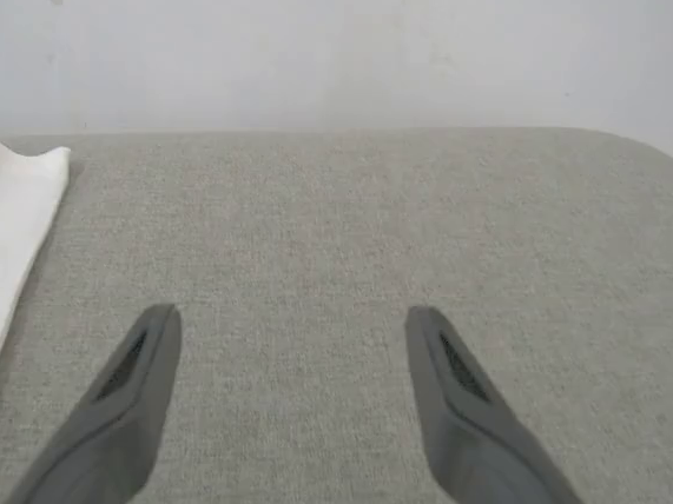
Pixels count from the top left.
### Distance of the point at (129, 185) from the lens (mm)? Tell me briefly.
The camera is separated from the point at (129, 185) by 319 millimeters.

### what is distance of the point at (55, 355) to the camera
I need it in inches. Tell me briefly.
The point at (55, 355) appears at a camera distance of 8.3 inches.

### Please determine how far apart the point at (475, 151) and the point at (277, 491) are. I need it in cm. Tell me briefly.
Measured in 3D, the distance from the point at (475, 151) to the point at (277, 491) is 27.3 centimeters.

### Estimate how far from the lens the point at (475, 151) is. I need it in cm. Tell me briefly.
The point at (475, 151) sits 38.7 centimeters from the camera.

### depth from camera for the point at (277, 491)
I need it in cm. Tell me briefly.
The camera sees the point at (277, 491) at a depth of 18.0 centimeters.

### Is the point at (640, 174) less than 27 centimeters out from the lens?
no

